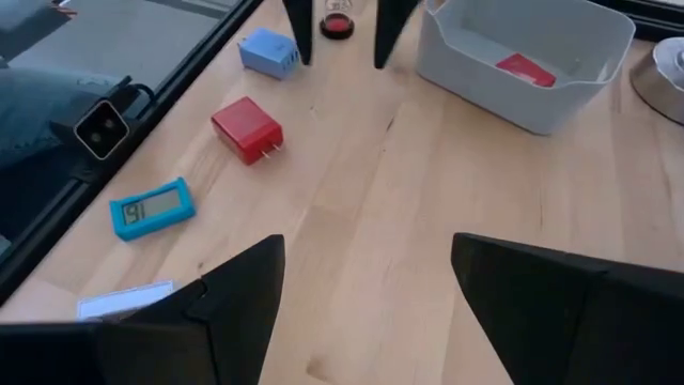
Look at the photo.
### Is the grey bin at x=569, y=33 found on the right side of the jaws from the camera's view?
Yes

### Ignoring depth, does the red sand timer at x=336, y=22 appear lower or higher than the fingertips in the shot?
Higher

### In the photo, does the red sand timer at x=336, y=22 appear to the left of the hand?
Yes

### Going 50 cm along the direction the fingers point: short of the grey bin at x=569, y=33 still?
No

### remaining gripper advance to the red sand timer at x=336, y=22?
16.0 in

